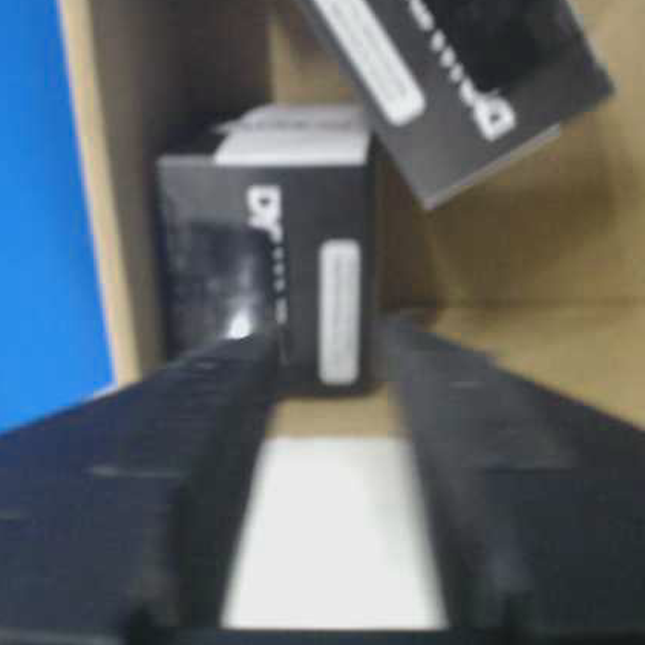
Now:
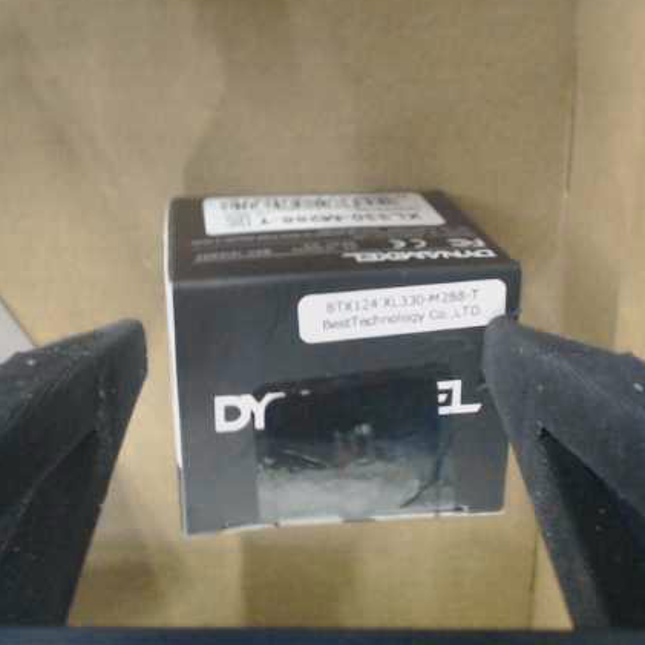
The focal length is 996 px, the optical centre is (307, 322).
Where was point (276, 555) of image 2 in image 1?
out of view
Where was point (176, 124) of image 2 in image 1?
out of view
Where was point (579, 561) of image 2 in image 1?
on the gripper
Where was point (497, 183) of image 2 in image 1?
out of view
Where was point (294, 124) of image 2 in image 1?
out of view
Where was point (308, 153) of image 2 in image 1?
out of view
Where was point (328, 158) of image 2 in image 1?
out of view
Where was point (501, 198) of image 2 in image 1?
out of view
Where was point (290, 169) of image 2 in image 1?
out of view
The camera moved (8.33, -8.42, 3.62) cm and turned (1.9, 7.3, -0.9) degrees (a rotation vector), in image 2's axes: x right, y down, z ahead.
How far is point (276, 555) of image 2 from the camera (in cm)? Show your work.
Same point in image 1: out of view, so can't triangulate
Depth by eye ≈ 24.0 cm
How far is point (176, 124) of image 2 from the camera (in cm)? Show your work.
Same point in image 1: out of view, so can't triangulate
Depth by eye ≈ 20.1 cm
